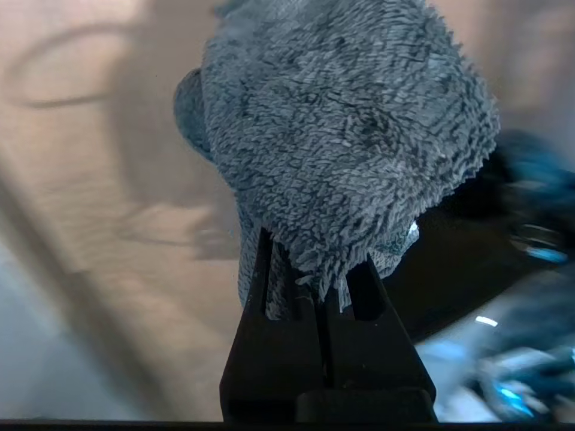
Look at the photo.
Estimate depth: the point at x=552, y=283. roughly 0.345 metres
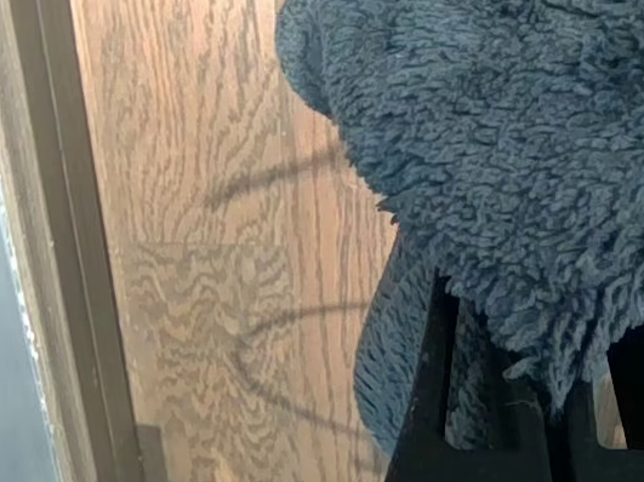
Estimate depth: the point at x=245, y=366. roughly 0.560 metres
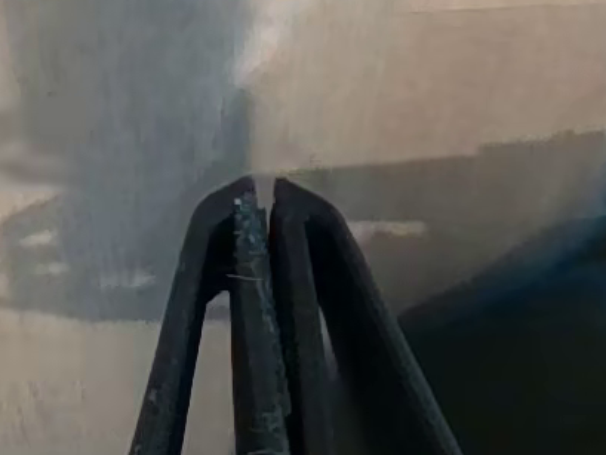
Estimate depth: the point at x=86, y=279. roughly 0.543 metres
